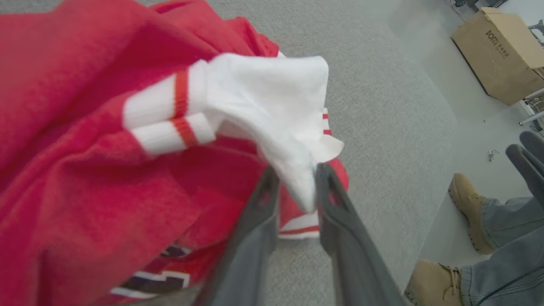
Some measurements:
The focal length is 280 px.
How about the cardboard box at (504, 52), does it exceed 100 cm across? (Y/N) N
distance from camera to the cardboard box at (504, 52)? 1732 mm
